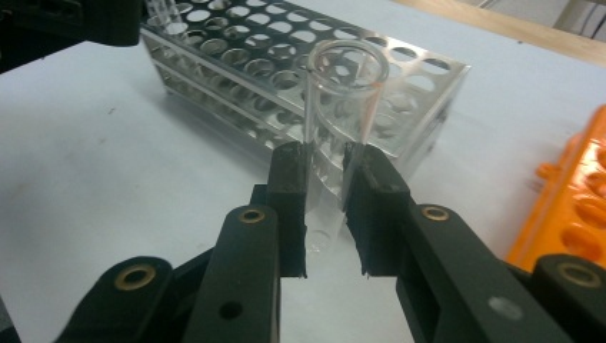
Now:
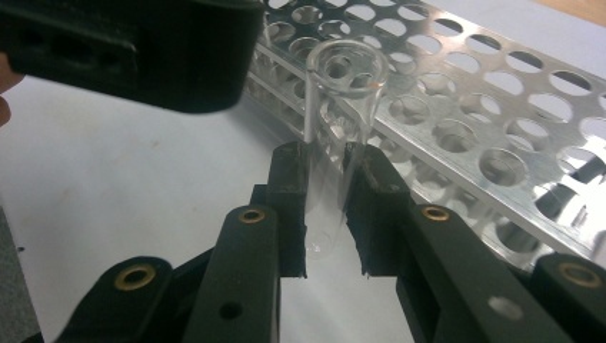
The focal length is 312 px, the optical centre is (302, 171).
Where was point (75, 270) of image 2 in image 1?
[30, 246]
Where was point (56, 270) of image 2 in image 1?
[12, 248]
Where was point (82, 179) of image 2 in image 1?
[35, 175]
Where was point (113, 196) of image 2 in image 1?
[65, 185]
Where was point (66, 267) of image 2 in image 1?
[22, 245]
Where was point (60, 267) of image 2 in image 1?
[16, 245]
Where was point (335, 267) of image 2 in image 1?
hidden
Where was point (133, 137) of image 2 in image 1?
[82, 138]
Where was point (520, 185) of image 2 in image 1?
hidden
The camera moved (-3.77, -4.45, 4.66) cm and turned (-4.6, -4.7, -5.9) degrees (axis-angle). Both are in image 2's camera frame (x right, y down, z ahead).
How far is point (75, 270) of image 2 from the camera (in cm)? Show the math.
Same point in image 1: (30, 246)
Lens distortion: small
Without the rotation = (30, 246) rotated by (4.6, 4.7, 5.9) degrees = (71, 191)
Shift in y = 191 - 270 = -79 px
Pixels from centre = 191 - 171 = 20 px
Depth = (focal length * move down - pixels from centre * move ahead) / shift = (312 * (-4.45) - 20 * 4.66) / (-79) = (-1388.4 - 93.2) / (-79) = -1481.6 / (-79) = 18.8 cm
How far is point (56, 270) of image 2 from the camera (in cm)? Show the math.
Same point in image 1: (12, 248)
Lens distortion: small
Without the rotation = (12, 248) rotated by (4.6, 4.7, 5.9) degrees = (55, 191)
Shift in y = 191 - 270 = -79 px
Pixels from centre = 191 - 171 = 20 px
Depth = (focal length * move down - pixels from centre * move ahead) / shift = (312 * (-4.45) - 20 * 4.66) / (-79) = (-1388.4 - 93.2) / (-79) = -1481.6 / (-79) = 18.8 cm
